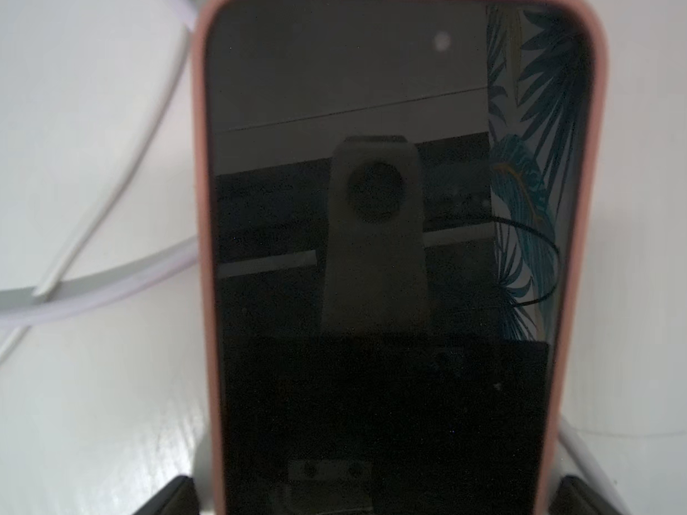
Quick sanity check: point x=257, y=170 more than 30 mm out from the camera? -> Yep.
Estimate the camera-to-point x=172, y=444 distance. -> About 96 mm.
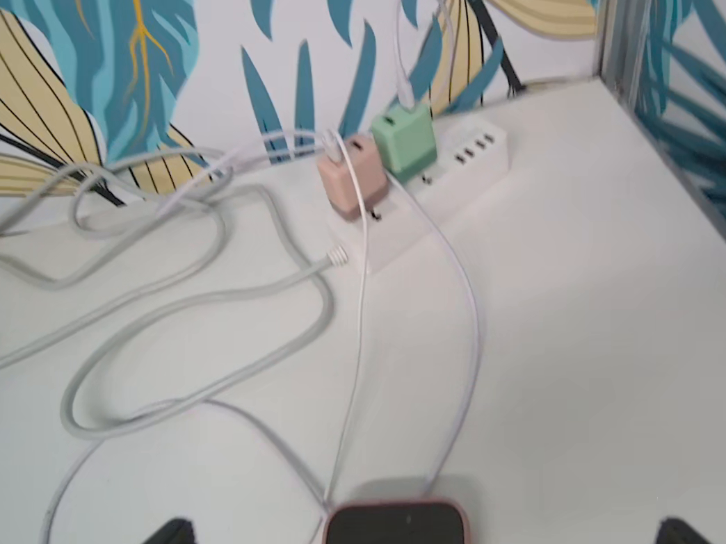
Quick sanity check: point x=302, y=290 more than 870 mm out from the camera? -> Nope.
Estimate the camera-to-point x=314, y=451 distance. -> About 288 mm.
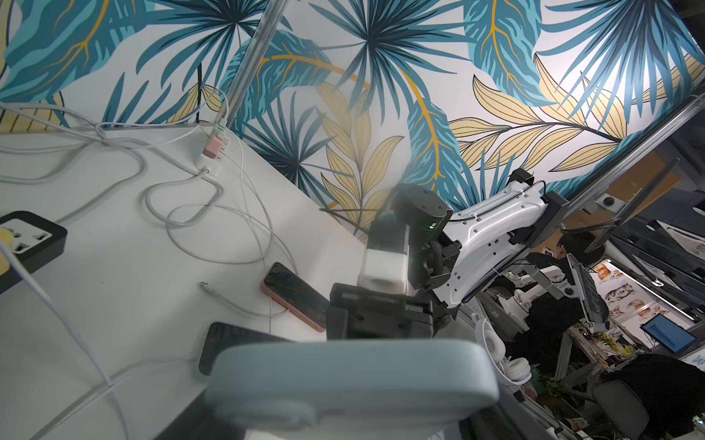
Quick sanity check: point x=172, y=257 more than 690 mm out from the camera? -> Nope.
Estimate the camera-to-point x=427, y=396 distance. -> About 58 mm.
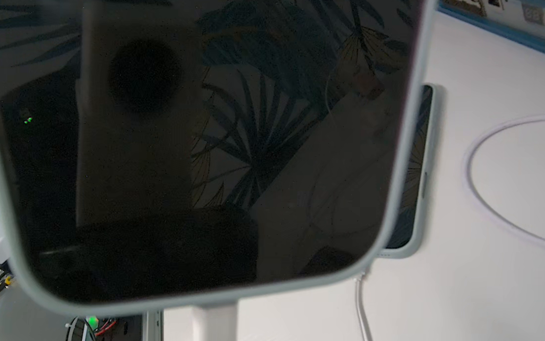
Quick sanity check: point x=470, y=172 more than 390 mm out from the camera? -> Nope.
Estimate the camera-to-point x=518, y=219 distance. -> About 226 mm.
